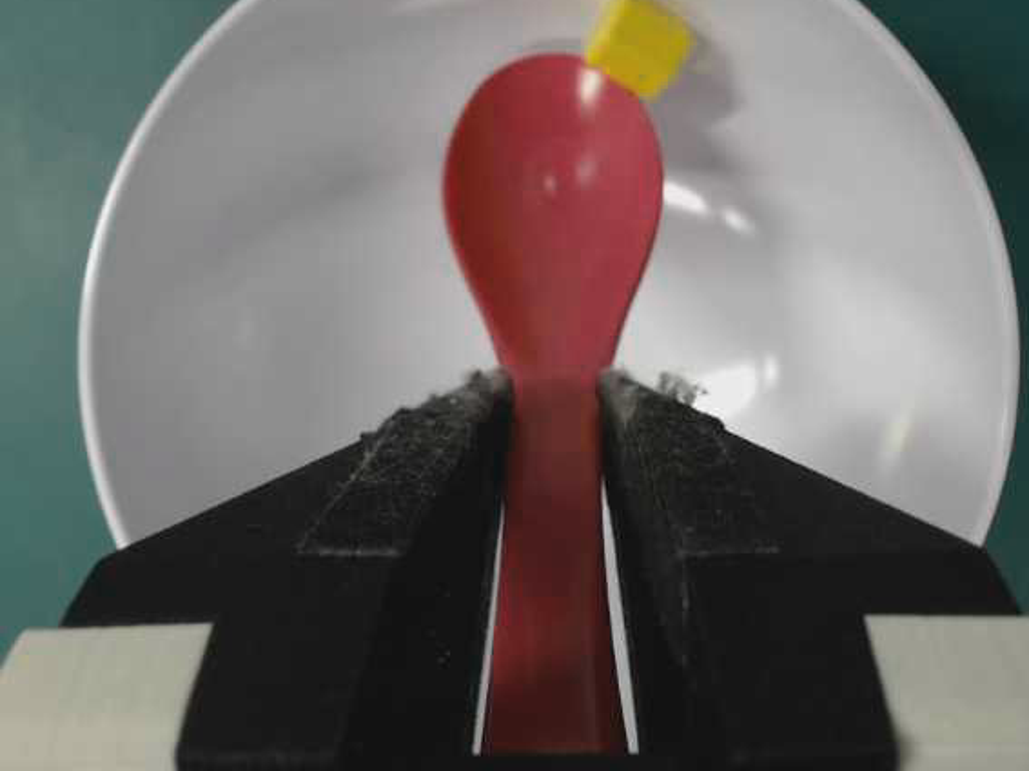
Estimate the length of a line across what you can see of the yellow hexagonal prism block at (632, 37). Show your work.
Physical size ~ 1.6 cm
Edges: (601, 17), (680, 70)
Size in the image = sqrt((680 - 601)**2 + (70 - 17)**2) = 95 px
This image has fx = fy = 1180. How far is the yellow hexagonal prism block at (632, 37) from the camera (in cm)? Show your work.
Distance from the camera = focal length * physical size / size in the image = 1180 * 1.6 / 95 = 19.9 cm
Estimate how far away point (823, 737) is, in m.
0.076
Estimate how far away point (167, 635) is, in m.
0.077
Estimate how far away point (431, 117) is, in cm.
23.3
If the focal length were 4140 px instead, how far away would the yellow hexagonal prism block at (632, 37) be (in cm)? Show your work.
Distance from the camera = focal length * physical size / size in the image = 4140 * 1.6 / 95 = 69.7 cm
